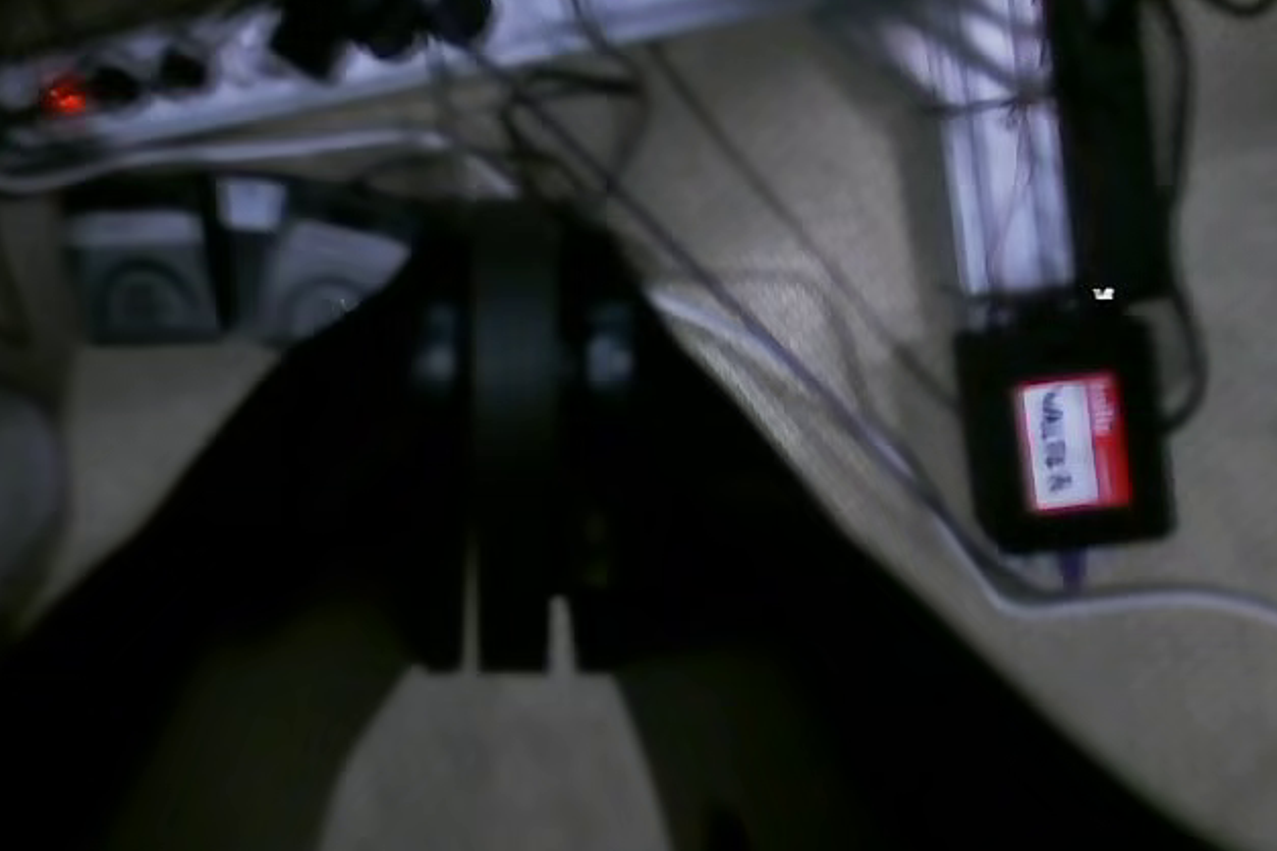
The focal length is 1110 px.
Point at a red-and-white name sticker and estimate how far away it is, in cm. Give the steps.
Pixel: (1070, 406)
Endpoints: (1064, 376), (1082, 510)
Apparent span = sqrt((1082 - 1064)**2 + (510 - 376)**2) = 135 px
Real span ~ 7.8 cm
Distance = focal length * real span / apparent span = 1110 * 7.8 / 135 = 64.1 cm
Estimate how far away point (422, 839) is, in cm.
81.0
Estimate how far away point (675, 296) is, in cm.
73.4
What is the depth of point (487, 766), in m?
0.795
